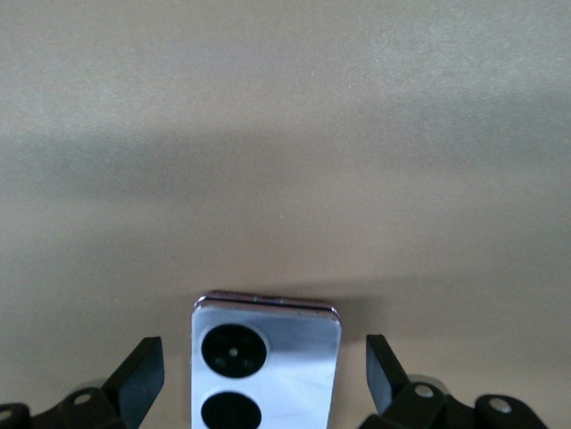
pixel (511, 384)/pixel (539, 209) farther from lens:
pixel (511, 384)
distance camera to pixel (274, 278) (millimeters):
175
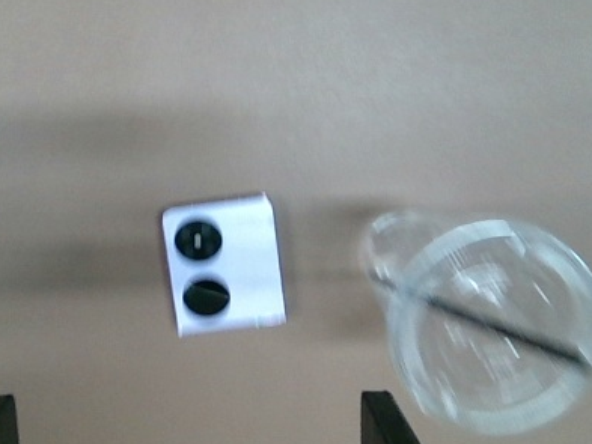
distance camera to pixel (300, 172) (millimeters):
397
